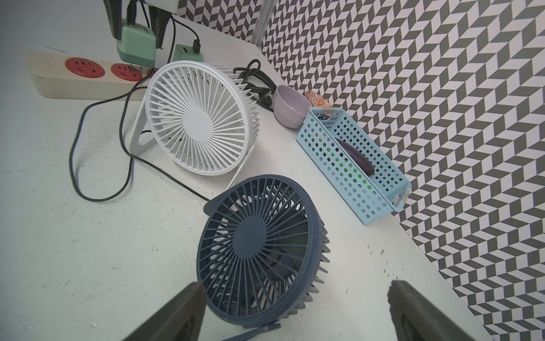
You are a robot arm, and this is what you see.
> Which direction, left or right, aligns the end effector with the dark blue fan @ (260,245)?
left
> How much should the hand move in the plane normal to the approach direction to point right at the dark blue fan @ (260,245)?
left by 2.6 centimeters, down by 4.0 centimeters
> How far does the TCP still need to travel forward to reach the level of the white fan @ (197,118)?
~17.4 centimeters
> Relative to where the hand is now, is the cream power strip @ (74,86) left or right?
left
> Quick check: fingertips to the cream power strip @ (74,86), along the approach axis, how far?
~21.4 centimeters
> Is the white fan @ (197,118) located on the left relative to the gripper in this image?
yep
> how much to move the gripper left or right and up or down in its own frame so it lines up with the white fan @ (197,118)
left by 11.0 centimeters, up by 4.3 centimeters
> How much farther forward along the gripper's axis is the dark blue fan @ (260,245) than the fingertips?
~6.5 centimeters
